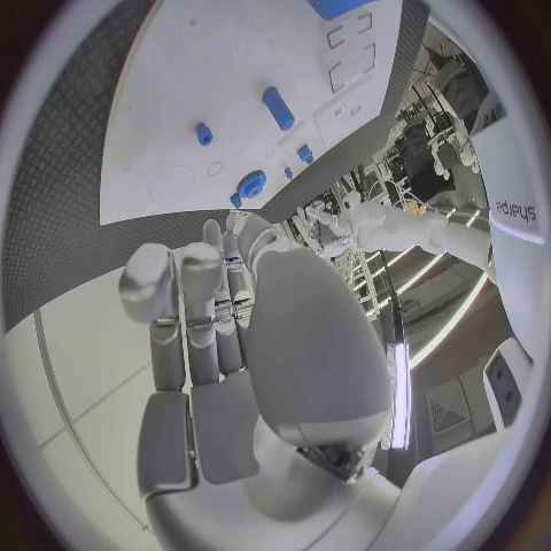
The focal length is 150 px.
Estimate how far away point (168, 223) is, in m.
0.24
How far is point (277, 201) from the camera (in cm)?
48.8
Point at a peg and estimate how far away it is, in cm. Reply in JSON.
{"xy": [276, 106], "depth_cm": 11.3}
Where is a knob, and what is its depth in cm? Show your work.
Pixel: (253, 185)
Edges: (240, 195), (265, 175)
Apparent size = sqrt((265 - 240)**2 + (195 - 175)**2) = 32 px
Physical size ~ 5.7 cm
Distance from the camera = focal length * physical size / apparent size = 150 * 5.7 / 32 = 26.7 cm
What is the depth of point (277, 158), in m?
0.26
